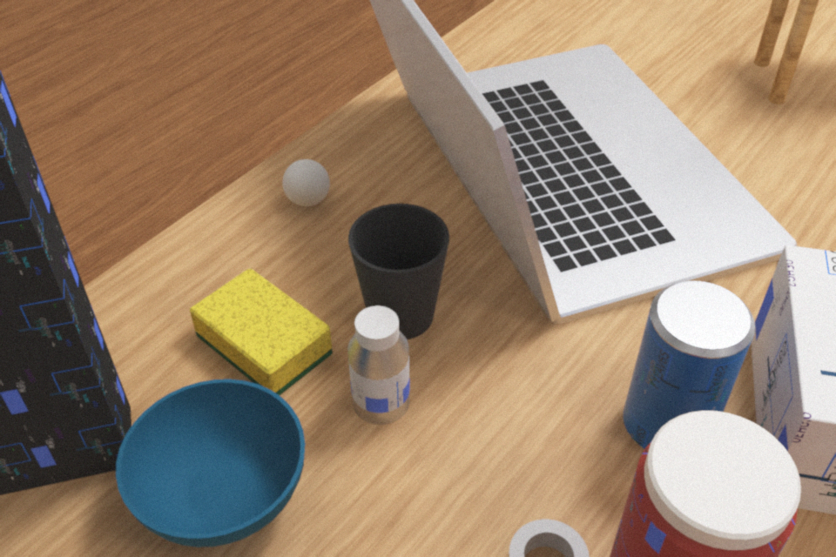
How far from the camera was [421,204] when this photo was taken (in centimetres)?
84.5

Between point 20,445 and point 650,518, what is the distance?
0.404 metres

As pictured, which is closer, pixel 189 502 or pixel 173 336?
pixel 189 502

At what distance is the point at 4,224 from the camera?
47.7cm

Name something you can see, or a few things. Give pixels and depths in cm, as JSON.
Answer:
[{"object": "cup", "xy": [401, 249], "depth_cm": 73.6}, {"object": "bowl", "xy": [212, 462], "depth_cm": 64.7}]

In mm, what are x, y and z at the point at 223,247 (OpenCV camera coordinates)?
(-172, -27, 807)

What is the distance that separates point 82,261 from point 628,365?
5.606 feet

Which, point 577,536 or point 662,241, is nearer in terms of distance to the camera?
point 577,536

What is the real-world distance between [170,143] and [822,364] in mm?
2115

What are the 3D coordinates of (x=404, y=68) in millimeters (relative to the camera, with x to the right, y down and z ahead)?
(-13, -201, 872)

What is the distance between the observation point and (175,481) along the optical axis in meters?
0.635

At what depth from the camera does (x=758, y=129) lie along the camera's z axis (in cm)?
92.4

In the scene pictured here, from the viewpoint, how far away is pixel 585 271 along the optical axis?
0.768 m

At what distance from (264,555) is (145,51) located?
2434mm

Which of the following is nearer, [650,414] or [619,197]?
[650,414]

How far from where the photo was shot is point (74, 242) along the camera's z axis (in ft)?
7.137

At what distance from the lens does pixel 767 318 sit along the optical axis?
2.244 feet

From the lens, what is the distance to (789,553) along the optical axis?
60.2 cm
